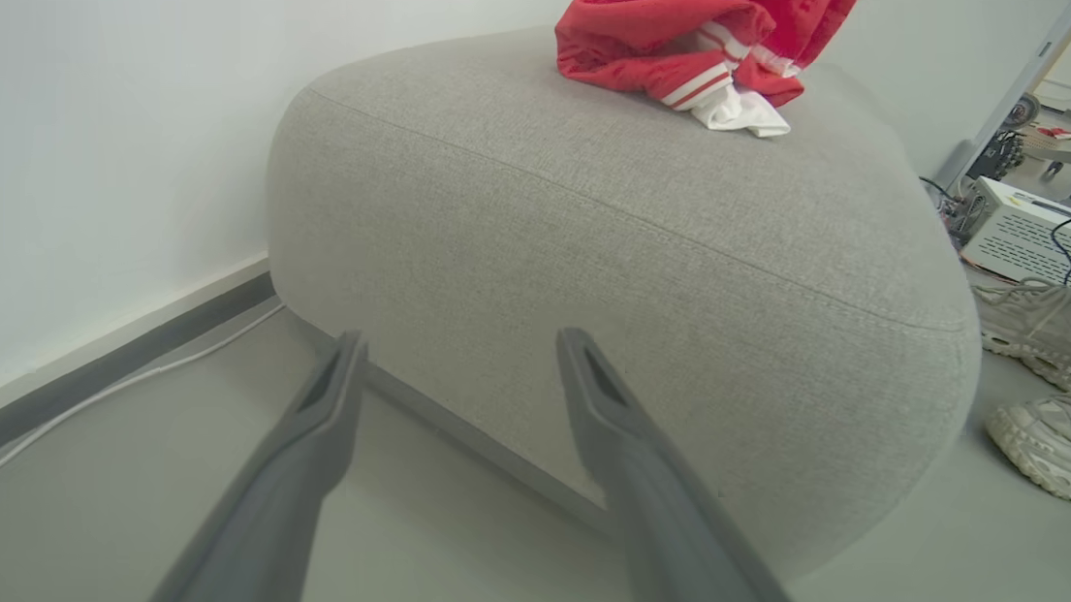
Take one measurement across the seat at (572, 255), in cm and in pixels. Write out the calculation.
Real size ≈ 52.9 cm
Opposite edges: (268, 161), (978, 380)
Size in the image = sqrt((978 - 268)^2 + (380 - 161)^2) = 743 px
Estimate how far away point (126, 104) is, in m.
0.419
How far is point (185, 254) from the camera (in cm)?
55.1
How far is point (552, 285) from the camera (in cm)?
31.0
